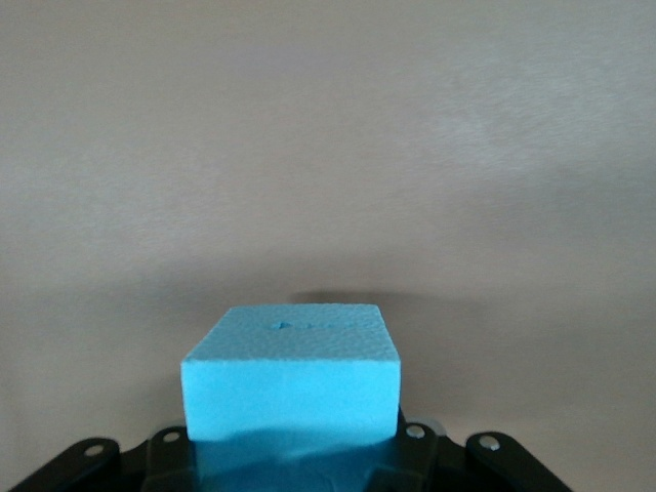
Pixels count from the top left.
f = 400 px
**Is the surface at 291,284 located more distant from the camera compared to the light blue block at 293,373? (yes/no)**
yes

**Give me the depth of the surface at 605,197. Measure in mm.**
170 mm

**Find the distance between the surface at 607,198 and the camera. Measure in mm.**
170 mm

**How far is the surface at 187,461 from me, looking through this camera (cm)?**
9.7 cm

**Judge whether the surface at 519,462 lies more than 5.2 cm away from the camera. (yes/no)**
yes

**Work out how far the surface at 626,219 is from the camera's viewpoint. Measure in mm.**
170 mm

